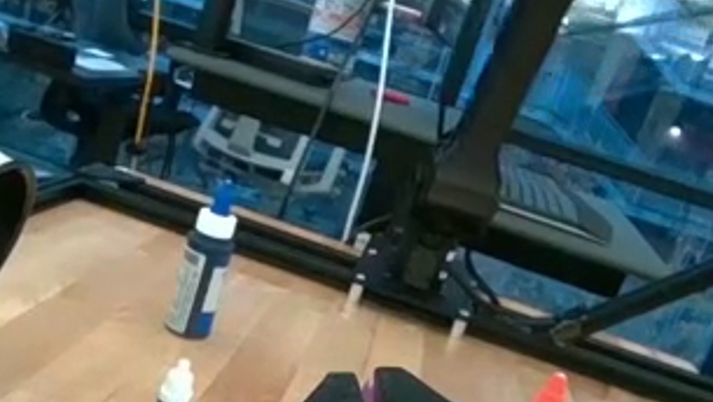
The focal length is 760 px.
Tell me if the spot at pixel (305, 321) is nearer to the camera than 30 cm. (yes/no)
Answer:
No
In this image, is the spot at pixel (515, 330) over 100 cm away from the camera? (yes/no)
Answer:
No
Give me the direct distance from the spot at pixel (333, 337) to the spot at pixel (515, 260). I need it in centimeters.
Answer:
Straight line: 54 cm.
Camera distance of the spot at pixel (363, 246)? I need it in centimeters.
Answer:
It's 88 cm away.
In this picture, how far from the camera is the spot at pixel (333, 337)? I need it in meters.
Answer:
Estimated at 0.64 m.
